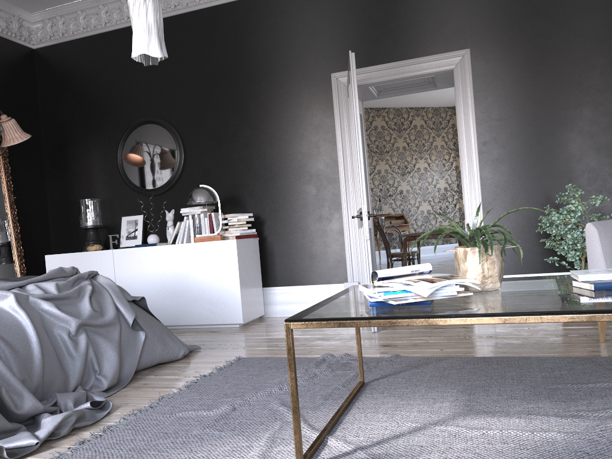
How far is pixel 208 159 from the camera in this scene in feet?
19.8

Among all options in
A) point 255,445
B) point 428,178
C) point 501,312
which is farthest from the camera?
point 428,178

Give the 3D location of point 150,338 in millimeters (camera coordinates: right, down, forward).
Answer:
(-1116, 706, 3800)

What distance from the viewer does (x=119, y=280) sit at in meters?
5.70

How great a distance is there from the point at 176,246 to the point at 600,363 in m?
3.94

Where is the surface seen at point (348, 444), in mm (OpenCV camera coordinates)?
(170, 825, 2133)

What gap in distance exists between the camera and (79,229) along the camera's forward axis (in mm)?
6645

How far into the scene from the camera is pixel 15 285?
3.35 m

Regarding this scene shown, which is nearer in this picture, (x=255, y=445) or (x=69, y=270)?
(x=255, y=445)

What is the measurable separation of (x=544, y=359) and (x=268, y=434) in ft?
5.97

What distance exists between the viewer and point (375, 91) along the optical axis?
583cm

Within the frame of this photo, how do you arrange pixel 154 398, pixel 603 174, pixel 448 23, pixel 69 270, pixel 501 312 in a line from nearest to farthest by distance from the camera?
pixel 501 312 < pixel 154 398 < pixel 69 270 < pixel 603 174 < pixel 448 23

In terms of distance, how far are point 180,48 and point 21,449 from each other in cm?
490

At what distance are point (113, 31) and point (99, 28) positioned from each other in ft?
0.62

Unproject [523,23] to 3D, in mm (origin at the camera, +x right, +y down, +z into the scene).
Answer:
(2039, -2027, 4961)

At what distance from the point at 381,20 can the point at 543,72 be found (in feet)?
5.42

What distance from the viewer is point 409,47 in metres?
5.30

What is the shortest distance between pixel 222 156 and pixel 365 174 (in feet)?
5.39

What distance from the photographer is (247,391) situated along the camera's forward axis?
9.94 feet

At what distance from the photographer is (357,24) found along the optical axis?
5455 millimetres

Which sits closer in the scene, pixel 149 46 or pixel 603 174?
pixel 149 46

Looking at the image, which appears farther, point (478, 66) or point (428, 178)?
point (428, 178)

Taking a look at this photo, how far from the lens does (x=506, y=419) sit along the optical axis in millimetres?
2284
